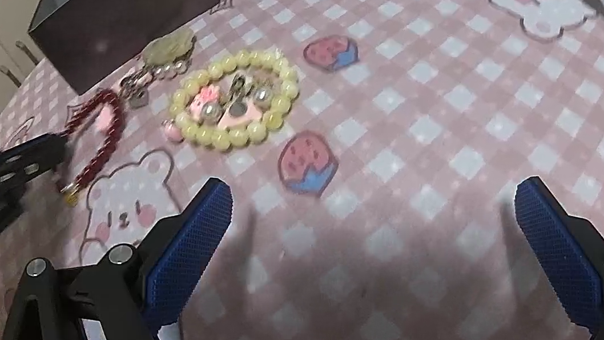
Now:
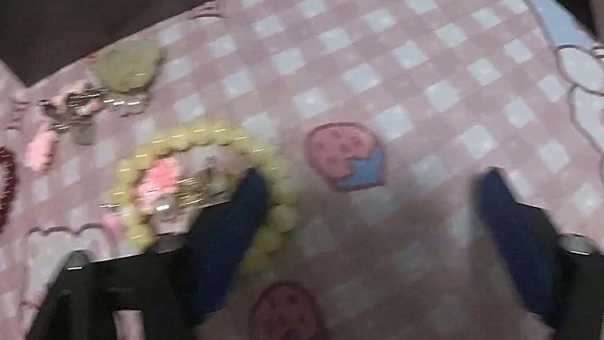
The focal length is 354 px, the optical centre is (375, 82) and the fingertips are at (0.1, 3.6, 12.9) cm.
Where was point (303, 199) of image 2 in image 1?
[305, 81]
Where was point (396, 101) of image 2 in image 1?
[359, 17]
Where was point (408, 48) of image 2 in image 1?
out of view
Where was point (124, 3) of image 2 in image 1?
[156, 15]
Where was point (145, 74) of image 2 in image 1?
[185, 46]
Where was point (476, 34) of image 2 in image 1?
out of view
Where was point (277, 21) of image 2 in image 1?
out of view
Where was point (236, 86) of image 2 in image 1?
[251, 37]
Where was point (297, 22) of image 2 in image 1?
out of view
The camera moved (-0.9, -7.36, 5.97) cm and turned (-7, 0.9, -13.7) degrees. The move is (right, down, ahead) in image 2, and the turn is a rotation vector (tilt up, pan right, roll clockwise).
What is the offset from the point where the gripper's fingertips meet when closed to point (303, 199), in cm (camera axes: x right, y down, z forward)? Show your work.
Match in image 1: (305, 81)
Lens distortion: small
With the camera's turn undone = (305, 81) rotated by (7, -0.9, 13.7) degrees = (306, 20)
Disparity in y = 20 - 199 = -179 px
Pixels from centre = 20 - 82 = -62 px
Depth = (focal length * move down - pixels from centre * move ahead) / disparity = (354 * (-7.36) - (-62) * 5.97) / (-179) = (-2605.44 - (-370.14)) / (-179) = -2235.3 / (-179) = 12.5 cm
Right of the camera ≈ -2.7 cm
Down from the camera ≈ 4.3 cm
From the fingertips = (right, down, depth) - fingertips = (-2.7, 4.3, 12.5) - (0.1, 3.6, 12.9) = (-2.8, 0.7, -0.4) cm
Between the fingers? maybe
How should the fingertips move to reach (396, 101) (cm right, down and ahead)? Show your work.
Match in image 1: (359, 17)
Lens distortion: small
With the camera's turn undone = (359, 17) rotated by (7, -0.9, 13.7) degrees = (375, -31)
Disparity in y = -31 - 101 = -132 px
Pixels from centre = -31 - 82 = -113 px
Depth = (focal length * move down - pixels from centre * move ahead) / disparity = (354 * (-7.36) - (-113) * 5.97) / (-132) = (-2605.44 - (-674.61)) / (-132) = -1930.83 / (-132) = 14.6 cm
Right of the camera = (x - centre x) * depth / focal length = (396 - 375) * 14.6 / 354 = 0.9 cm
Down from the camera = (y - centre y) * depth / focal length = (101 - 82) * 14.6 / 354 = 0.8 cm
From the fingertips = (right, down, depth) - fingertips = (0.9, 0.8, 14.6) - (0.1, 3.6, 12.9) = (0.8, -2.8, 1.7) cm
Between the fingers? no
